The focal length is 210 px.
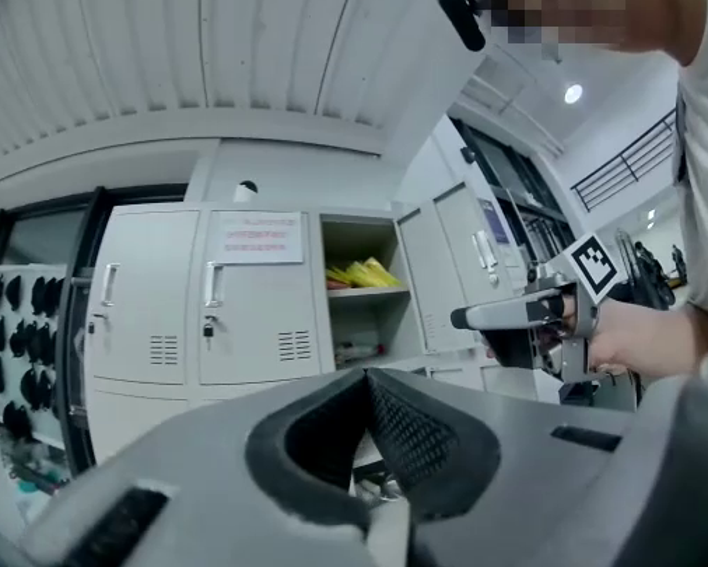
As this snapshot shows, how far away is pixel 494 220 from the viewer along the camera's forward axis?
5.221ft

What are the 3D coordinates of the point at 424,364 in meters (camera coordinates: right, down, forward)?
(0.185, 0.218, 0.530)

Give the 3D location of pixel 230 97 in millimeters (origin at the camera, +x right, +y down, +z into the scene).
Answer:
(-804, -1157, 940)

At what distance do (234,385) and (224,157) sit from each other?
1275mm

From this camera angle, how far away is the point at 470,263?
1.573 feet

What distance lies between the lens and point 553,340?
0.186 meters

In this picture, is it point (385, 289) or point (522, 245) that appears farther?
point (522, 245)

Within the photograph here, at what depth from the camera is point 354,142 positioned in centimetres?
125.8

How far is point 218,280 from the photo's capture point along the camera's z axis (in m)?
0.446

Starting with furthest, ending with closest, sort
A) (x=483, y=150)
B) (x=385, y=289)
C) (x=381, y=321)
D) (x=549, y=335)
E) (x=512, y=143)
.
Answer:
1. (x=512, y=143)
2. (x=483, y=150)
3. (x=381, y=321)
4. (x=385, y=289)
5. (x=549, y=335)

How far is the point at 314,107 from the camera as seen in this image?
1136 mm

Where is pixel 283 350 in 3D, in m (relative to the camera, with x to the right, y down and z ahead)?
(-0.155, 0.149, 0.448)

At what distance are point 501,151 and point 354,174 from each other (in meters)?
4.240

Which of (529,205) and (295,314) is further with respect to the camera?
(529,205)

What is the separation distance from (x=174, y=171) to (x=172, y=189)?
0.164 metres

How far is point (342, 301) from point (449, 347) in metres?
0.342

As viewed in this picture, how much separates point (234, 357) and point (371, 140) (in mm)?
1488

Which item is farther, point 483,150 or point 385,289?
point 483,150

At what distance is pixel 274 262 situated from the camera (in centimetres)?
49.7

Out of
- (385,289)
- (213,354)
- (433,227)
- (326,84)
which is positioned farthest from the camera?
(326,84)

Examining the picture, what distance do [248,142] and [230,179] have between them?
0.354 m

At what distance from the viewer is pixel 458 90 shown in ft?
2.749

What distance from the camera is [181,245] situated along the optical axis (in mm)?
436
